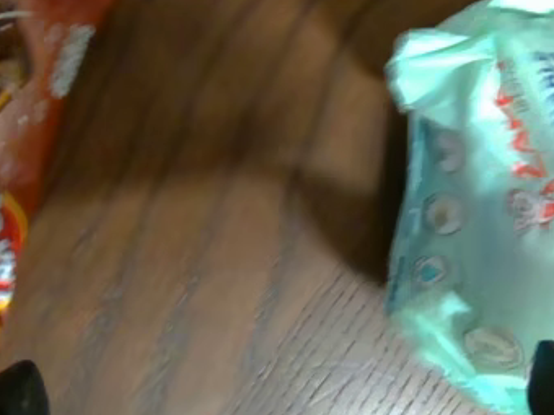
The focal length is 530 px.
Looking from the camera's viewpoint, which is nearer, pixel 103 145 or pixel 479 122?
pixel 479 122

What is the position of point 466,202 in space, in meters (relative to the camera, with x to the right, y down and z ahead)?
(0.049, -0.001, 0.137)

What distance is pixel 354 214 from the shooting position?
0.531ft

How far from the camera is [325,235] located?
0.527ft

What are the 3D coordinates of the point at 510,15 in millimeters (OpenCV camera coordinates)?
(57, -47, 128)

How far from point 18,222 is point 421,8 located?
0.429 ft

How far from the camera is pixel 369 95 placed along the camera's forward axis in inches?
6.29

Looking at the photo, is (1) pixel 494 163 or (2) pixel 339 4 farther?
(2) pixel 339 4

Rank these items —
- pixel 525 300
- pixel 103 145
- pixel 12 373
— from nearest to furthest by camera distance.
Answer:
pixel 12 373 → pixel 525 300 → pixel 103 145

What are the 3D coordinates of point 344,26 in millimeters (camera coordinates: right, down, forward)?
(20, -54, 157)

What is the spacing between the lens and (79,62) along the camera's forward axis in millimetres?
145

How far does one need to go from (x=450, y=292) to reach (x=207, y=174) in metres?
0.074

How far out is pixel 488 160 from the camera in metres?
0.129

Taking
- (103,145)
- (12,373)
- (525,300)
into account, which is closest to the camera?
(12,373)

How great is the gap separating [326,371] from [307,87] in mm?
87

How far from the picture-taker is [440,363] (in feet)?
0.417

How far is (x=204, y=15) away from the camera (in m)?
0.150

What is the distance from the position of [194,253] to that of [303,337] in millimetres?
42

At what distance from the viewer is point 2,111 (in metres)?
0.123

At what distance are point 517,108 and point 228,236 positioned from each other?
84 mm

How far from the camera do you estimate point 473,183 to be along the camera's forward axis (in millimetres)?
134

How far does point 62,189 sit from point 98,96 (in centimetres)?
2.8

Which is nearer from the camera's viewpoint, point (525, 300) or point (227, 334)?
point (525, 300)
